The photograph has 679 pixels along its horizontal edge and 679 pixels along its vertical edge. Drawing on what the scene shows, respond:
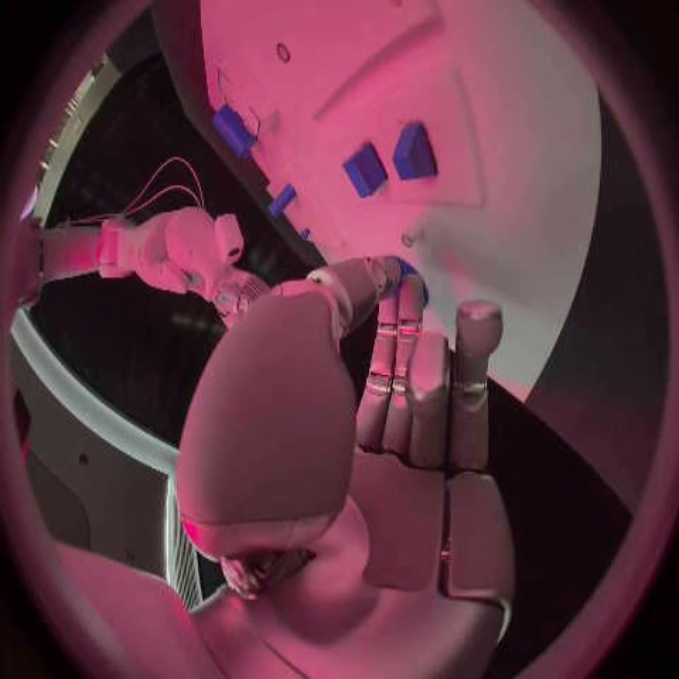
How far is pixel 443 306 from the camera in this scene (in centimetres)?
16.4

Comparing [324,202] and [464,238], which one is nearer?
[464,238]

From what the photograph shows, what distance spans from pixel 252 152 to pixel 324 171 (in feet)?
0.635

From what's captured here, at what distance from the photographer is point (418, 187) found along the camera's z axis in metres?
0.089

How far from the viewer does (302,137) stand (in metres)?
0.129

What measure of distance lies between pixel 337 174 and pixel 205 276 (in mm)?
222

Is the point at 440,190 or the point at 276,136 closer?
the point at 440,190

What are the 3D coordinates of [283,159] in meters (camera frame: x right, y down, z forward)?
(-0.066, -0.167, 0.179)

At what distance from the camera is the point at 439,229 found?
0.340ft

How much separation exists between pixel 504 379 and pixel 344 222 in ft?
0.710

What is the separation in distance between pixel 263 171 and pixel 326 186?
0.193 meters

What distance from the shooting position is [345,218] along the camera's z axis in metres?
0.183

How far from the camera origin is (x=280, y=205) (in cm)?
19.9

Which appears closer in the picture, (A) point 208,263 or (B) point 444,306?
(B) point 444,306

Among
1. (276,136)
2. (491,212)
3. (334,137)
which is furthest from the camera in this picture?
(276,136)

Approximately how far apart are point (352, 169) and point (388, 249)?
90mm

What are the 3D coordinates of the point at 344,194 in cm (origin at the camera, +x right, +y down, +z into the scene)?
(0.4, -10.2, 15.1)

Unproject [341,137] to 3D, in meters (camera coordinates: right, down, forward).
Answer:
(0.001, -0.108, 0.101)

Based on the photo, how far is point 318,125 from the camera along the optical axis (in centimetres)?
10.4

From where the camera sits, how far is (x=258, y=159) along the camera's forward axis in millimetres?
234

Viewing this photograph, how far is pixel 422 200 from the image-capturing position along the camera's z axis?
9.4cm

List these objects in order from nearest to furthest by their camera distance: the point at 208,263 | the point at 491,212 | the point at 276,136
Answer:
1. the point at 491,212
2. the point at 276,136
3. the point at 208,263

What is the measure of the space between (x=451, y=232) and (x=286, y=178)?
0.201 m
